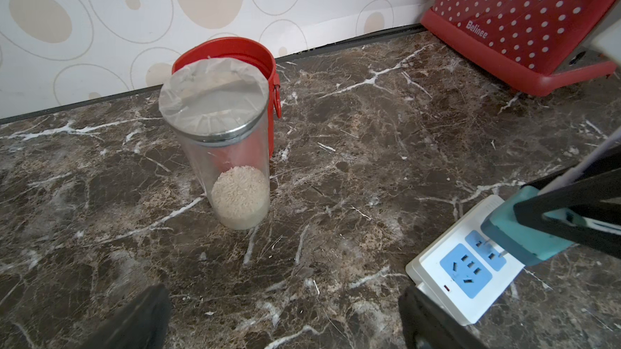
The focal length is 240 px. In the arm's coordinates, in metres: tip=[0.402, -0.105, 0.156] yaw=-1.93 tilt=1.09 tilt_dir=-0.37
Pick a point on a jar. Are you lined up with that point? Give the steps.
Jar: at (213, 101)
Going straight down, the gripper lands at: (280, 325)
Gap right in the picture ~ -0.042 m
Gap up in the picture ~ 0.101 m
Picture right, in the arm's axes = (cos(yaw), sin(yaw)) = (cos(-1.93), sin(-1.93)) = (-0.352, -0.936)
Picture up, in the arm's axes = (-sin(yaw), cos(yaw)) = (0.936, -0.352)
Move = gap right * picture right + gap up * picture up = -0.042 * (-0.352, -0.936) + 0.101 * (0.936, -0.352) = (0.109, 0.004) m
New position = tip + move = (0.402, -0.105) + (0.109, 0.004) = (0.511, -0.101) m
Distance to move = sqrt(0.109**2 + 0.004**2) = 0.109 m
Lined up (within 0.02 m)? 0.109 >= 0.02, so no
